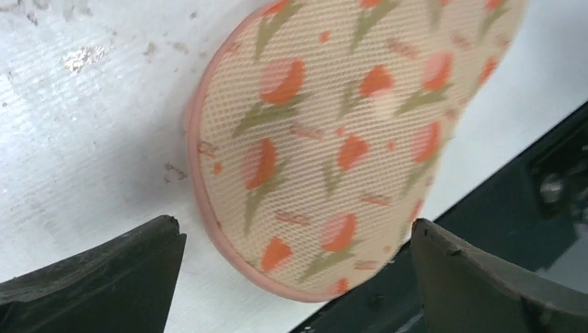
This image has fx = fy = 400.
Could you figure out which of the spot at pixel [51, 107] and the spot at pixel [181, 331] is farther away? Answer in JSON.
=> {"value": "spot at pixel [181, 331]"}
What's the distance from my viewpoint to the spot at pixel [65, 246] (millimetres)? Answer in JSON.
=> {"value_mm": 227}
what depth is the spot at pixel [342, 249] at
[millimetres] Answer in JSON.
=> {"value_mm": 251}
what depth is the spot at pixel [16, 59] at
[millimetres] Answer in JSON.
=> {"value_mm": 207}
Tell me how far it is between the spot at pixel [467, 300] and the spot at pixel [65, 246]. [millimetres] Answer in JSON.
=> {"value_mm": 218}
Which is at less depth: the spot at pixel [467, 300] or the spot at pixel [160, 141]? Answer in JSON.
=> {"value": "spot at pixel [467, 300]"}
